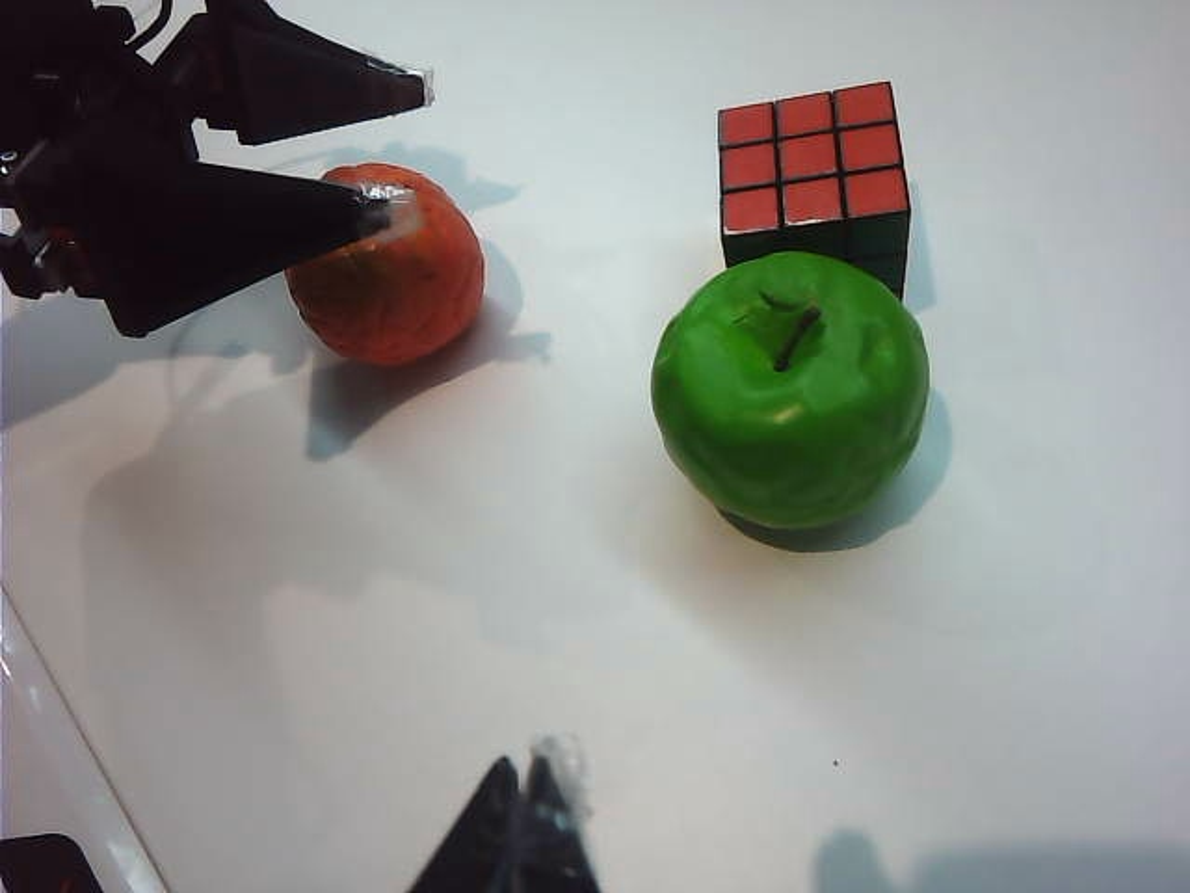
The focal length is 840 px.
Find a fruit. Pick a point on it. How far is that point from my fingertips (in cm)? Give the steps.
Where the fingertips would meet: pixel (526, 773), depth ≈ 9.6 cm
Fruit: pixel (385, 298), depth ≈ 29.3 cm
Forward = object depth - fingertip depth = 29.3 - 9.6 = 19.7 cm
Right of the fingertips ≈ -6.7 cm
Down from the fingertips ≈ -8.7 cm
Total distance = sqrt(forward^2 + right^2 + down^2) = sqrt(19.7^2 + (-6.7)^2 + (-8.7)^2) = 22.6 cm
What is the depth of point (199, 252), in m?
0.254
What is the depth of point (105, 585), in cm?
34.0
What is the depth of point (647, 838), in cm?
24.7
